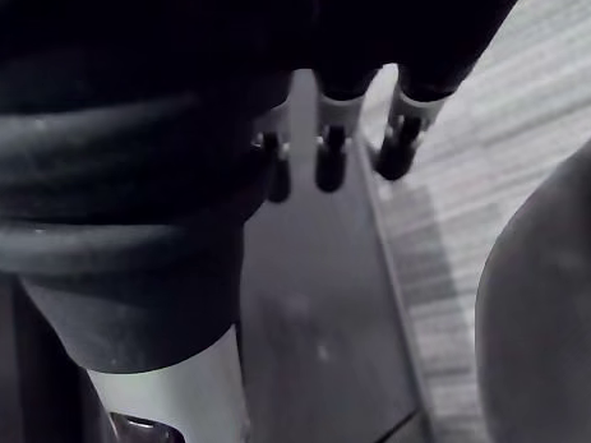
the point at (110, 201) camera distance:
55 millimeters
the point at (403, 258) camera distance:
654 millimeters
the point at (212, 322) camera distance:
72 millimeters
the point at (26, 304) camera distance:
151 millimeters
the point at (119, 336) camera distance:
65 millimeters
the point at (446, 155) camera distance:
627 millimeters
